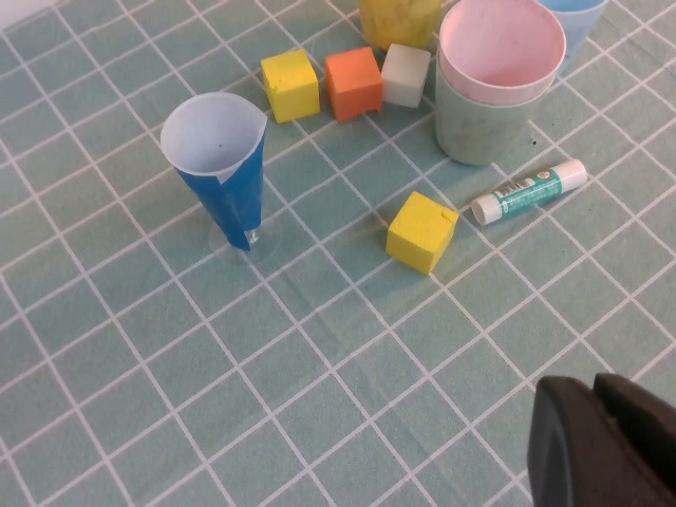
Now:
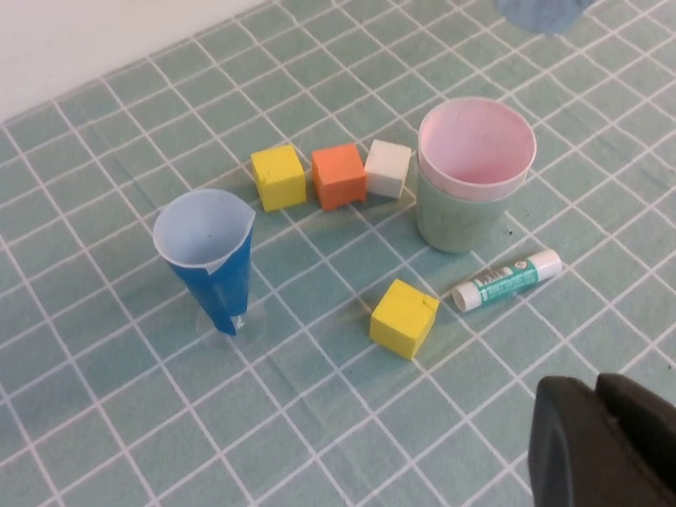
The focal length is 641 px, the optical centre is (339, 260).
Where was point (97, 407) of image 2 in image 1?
[113, 321]
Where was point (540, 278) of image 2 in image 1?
[563, 189]
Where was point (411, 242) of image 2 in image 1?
[429, 154]
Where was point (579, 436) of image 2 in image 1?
on the gripper
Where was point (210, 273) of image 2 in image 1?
[222, 181]
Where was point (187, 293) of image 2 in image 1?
[199, 207]
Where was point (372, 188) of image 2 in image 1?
[388, 97]
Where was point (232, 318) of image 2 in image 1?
[246, 232]
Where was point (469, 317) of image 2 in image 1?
[488, 231]
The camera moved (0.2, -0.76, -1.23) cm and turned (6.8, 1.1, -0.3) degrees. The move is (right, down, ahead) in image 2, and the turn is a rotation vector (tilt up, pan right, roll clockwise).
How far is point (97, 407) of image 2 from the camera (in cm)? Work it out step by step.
Same point in image 1: (113, 321)
Lens distortion: small
Without the rotation = (113, 321) rotated by (-6.8, -1.1, 0.3) degrees = (94, 398)
Disparity in y = 398 - 407 = -9 px, too small to triangulate
Depth ≈ 43.3 cm
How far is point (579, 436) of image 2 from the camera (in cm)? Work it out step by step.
Same point in image 1: it moves with the camera, so can't triangulate
Depth ≈ 9.2 cm
